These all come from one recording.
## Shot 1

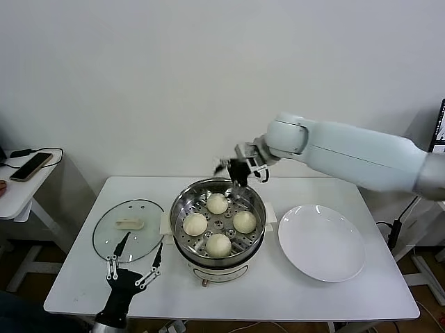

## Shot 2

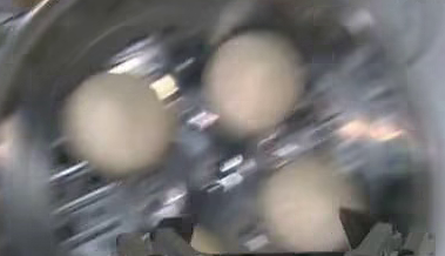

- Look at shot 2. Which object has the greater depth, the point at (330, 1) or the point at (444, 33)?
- the point at (444, 33)
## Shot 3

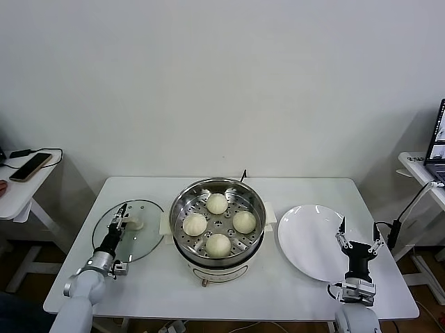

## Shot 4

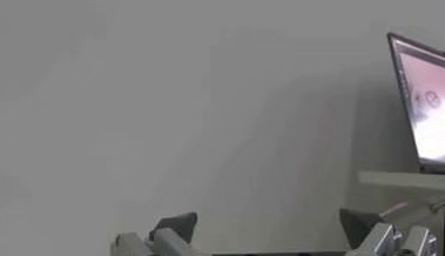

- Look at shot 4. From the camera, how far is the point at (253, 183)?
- 62.6 cm
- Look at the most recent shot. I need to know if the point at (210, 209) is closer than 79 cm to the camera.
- yes
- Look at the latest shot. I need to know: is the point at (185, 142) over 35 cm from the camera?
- yes
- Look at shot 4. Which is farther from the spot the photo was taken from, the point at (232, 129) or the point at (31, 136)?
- the point at (232, 129)
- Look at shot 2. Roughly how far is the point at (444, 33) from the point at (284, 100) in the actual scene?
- 42.0 cm
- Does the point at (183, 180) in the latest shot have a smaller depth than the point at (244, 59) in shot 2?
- no
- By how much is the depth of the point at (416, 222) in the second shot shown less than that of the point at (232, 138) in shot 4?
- 36.0 cm
